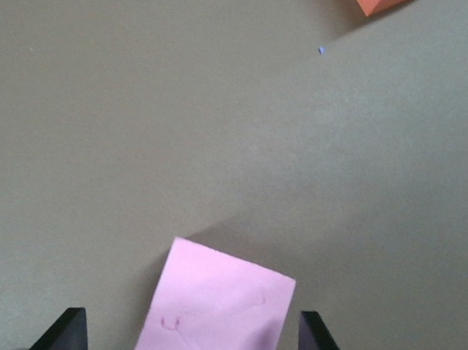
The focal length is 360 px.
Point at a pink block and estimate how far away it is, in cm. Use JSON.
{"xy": [209, 335], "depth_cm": 15.9}
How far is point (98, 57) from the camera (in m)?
0.238
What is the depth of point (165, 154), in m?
0.232
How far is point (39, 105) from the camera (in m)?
0.230
